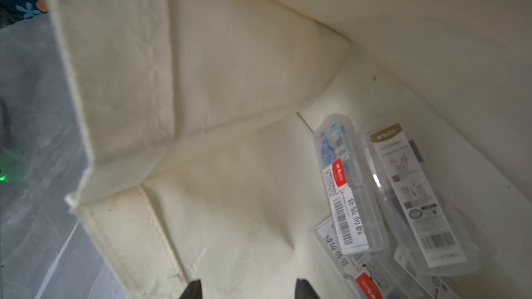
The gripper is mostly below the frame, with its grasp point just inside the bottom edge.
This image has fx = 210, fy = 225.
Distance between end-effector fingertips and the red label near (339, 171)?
0.127 m.
